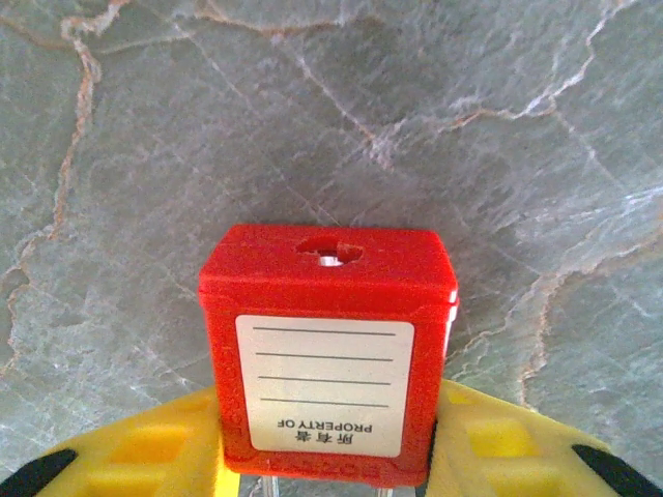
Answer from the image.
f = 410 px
Guess how far the red plastic padlock at [329, 343] is from the lens. -> Judging by eye, the red plastic padlock at [329, 343] is 6.4 centimeters from the camera.
I'd like the distance from the camera to the grey veined stone desk at [466, 136]. -> The image puts the grey veined stone desk at [466, 136] at a depth of 6.7 centimeters.
Which sits closer to the camera, the spot at [157, 273] or the spot at [228, 269], in this frame? -> Depth-wise, of the spot at [157, 273] and the spot at [228, 269], the nearer is the spot at [228, 269].
Where along the depth axis is the spot at [442, 196], counting from the camera? -> The spot at [442, 196] sits 7.2 centimeters from the camera.
Give me the range from the camera to the spot at [443, 265]. -> The estimated depth of the spot at [443, 265] from the camera is 6.4 centimeters.
Give the depth of the spot at [281, 175] relative to the camera. -> From where the picture was taken, the spot at [281, 175] is about 7.4 centimeters away.
How far is the red plastic padlock at [329, 343] located from the grey veined stone desk at [466, 136]? -> The straight-line distance between the red plastic padlock at [329, 343] and the grey veined stone desk at [466, 136] is 4.0 centimeters.
